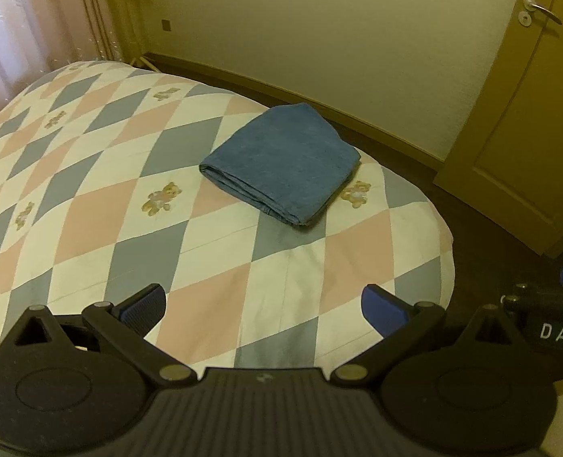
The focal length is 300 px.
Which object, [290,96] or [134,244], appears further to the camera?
[290,96]

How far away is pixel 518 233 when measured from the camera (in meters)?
1.18

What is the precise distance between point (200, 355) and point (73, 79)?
1015 mm

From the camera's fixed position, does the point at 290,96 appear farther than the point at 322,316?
Yes

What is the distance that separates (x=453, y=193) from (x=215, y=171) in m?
1.24

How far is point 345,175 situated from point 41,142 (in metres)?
0.81

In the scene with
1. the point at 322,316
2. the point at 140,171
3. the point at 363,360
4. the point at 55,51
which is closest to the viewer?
the point at 363,360

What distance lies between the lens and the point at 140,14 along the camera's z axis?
1.54 m

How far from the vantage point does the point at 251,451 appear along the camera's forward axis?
4.2 centimetres

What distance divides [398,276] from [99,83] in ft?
3.23

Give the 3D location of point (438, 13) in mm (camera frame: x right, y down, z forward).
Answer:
(634, -827, 827)

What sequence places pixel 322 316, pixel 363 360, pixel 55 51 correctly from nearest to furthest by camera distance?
1. pixel 363 360
2. pixel 322 316
3. pixel 55 51

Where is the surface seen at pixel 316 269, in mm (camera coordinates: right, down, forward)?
(57, 66, 482)

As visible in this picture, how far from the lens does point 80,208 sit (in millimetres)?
476

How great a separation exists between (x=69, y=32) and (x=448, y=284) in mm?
2097

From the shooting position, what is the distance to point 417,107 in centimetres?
123.7

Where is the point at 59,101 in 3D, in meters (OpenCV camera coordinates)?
(-0.717, -0.408, 0.710)

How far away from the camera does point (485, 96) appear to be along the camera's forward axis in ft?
2.88

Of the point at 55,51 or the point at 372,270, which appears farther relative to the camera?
the point at 55,51

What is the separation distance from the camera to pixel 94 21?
47.25 inches

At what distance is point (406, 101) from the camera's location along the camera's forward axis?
4.094 feet

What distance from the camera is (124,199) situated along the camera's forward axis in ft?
1.66

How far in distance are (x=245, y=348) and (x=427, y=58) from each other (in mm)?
1274
